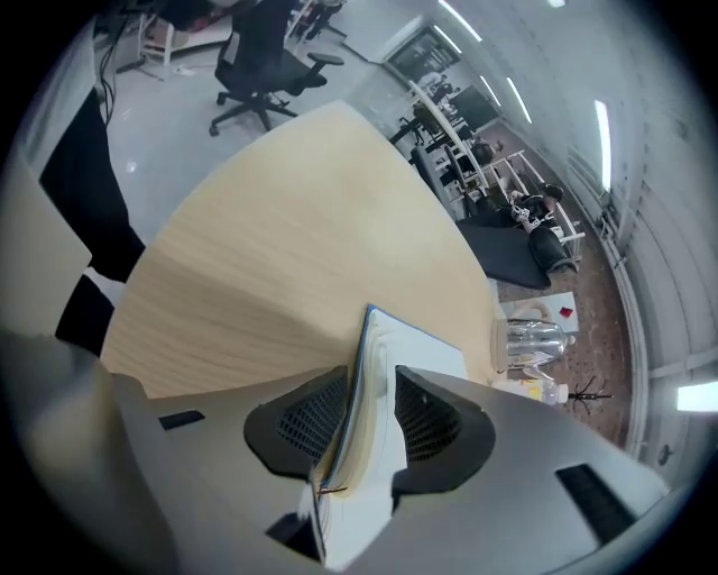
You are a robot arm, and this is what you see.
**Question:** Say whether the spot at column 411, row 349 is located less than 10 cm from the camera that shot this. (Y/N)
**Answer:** N

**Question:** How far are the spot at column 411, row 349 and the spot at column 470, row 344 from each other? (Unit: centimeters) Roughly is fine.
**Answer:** 20 cm

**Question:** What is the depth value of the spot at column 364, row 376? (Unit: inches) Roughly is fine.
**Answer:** 5 in

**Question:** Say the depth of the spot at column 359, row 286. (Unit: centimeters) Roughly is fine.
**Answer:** 14 cm

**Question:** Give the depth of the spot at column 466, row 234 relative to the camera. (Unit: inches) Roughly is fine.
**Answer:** 31 in

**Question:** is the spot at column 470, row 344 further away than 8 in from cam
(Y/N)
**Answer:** Y

